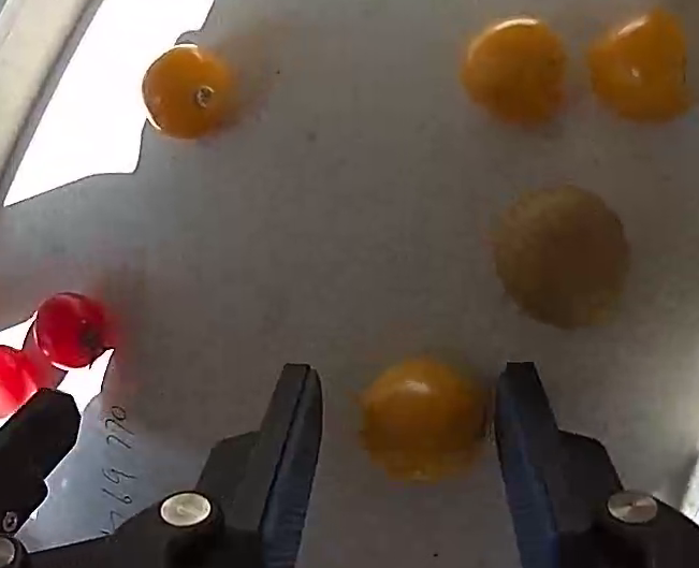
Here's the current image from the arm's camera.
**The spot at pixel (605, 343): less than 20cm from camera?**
Yes.

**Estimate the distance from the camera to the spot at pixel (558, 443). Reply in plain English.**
The spot at pixel (558, 443) is at a depth of 9.1cm.

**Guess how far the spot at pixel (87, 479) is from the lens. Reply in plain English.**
The z-distance from the camera to the spot at pixel (87, 479) is 16.9cm.

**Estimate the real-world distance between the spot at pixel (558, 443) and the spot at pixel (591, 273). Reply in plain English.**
The spot at pixel (558, 443) and the spot at pixel (591, 273) sit about 3.3cm from each other.

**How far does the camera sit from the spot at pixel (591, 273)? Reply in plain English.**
From the viewpoint of this photo, the spot at pixel (591, 273) is 10.8cm away.

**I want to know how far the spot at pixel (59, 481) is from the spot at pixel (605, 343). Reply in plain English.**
The 3D distance between the spot at pixel (59, 481) and the spot at pixel (605, 343) comes to 15.0cm.

